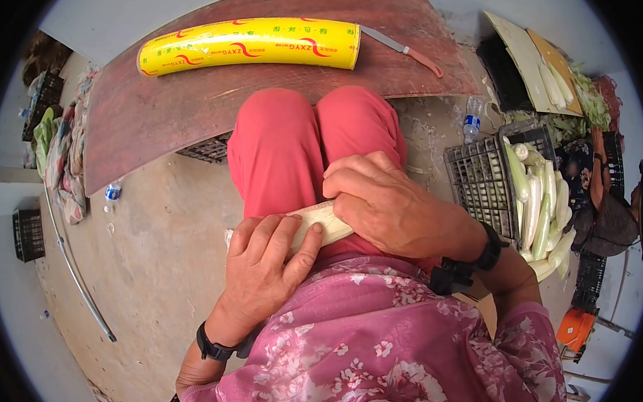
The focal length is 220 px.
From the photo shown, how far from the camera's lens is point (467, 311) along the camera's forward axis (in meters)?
0.178

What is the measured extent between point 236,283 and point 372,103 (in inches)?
10.51

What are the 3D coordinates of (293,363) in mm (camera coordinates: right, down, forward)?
(-26, 149, 162)

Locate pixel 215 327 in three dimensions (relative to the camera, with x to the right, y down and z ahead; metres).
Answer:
(-0.130, 0.154, 0.215)

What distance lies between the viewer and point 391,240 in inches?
6.90

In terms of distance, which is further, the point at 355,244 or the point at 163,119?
the point at 163,119

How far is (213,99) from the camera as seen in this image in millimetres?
335

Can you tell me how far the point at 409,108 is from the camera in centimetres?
65.1

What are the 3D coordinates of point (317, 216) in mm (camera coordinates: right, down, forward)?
(-5, 17, 240)

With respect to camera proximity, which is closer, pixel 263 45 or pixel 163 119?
pixel 263 45

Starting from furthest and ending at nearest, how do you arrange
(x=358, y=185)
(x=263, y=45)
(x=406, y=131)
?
(x=406, y=131), (x=263, y=45), (x=358, y=185)

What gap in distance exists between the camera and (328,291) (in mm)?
230

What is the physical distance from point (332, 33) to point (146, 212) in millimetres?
789

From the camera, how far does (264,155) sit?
0.777 ft

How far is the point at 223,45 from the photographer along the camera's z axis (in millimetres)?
262

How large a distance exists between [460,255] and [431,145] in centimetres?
57.6

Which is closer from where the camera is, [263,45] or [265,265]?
[265,265]

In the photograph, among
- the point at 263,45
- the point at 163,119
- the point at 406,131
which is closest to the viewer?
the point at 263,45

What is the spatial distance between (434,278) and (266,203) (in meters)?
0.219

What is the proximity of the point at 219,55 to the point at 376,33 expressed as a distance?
307mm

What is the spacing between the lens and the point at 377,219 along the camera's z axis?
17.1 centimetres

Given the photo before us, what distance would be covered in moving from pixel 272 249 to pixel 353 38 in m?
0.313

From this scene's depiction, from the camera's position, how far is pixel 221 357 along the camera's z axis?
0.216 meters
